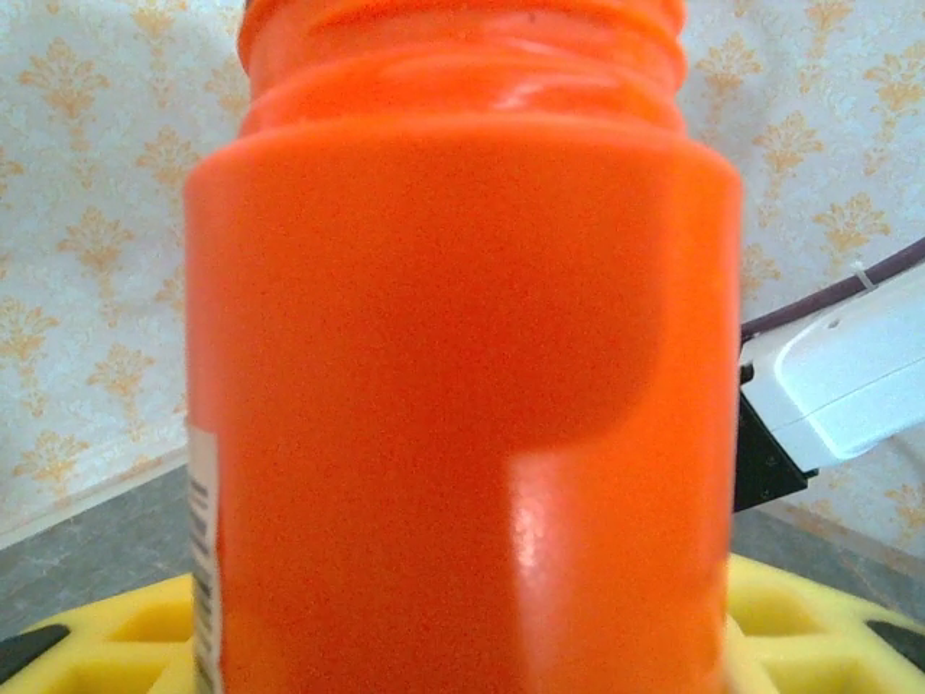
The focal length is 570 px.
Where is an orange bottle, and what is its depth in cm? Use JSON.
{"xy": [464, 232], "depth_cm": 4.4}
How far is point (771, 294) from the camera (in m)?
0.57
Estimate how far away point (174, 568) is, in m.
0.45
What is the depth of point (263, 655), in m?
0.05
